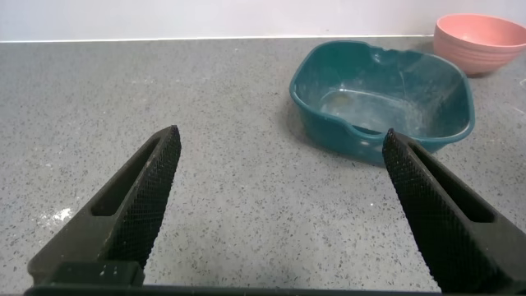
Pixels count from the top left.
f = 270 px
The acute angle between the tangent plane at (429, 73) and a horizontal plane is 72 degrees.
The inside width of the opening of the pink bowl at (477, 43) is 12.6 cm.
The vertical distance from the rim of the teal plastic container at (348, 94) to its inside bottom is 6.8 cm.
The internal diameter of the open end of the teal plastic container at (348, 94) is 20.6 cm.
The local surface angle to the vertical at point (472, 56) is 19 degrees.
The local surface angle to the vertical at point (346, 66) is 15 degrees.
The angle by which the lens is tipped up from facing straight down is 44 degrees.
